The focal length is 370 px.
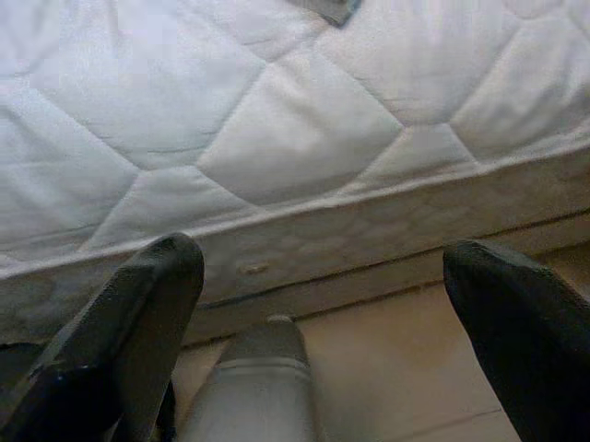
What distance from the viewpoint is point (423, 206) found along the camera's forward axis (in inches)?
14.33

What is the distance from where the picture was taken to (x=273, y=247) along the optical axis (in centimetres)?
36.1

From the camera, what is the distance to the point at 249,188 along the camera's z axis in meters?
0.277

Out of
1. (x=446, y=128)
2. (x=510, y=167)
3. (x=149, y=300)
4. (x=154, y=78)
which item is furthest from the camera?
(x=510, y=167)

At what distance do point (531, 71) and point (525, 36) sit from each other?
25mm

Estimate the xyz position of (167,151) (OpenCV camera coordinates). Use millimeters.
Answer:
(-85, -45, 252)

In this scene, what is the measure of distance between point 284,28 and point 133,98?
0.112 m

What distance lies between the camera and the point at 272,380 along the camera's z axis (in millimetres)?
224

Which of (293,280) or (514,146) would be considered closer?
(514,146)

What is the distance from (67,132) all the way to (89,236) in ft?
0.248

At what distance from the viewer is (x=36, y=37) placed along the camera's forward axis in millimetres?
248

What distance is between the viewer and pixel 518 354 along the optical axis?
71mm

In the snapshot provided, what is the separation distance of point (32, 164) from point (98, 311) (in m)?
0.228

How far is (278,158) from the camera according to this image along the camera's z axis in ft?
0.877

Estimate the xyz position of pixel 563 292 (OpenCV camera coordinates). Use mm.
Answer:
(49, 13, 67)

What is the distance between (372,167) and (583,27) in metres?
0.184

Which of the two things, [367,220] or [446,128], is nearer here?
[446,128]

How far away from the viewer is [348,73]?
25.8 centimetres

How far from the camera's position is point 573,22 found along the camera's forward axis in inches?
10.81

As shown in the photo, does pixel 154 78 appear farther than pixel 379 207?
No

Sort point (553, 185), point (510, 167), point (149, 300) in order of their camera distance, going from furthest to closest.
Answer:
point (553, 185) > point (510, 167) > point (149, 300)

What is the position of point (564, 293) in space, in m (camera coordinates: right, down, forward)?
(0.049, 0.014, 0.067)

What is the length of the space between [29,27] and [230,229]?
19.4 centimetres
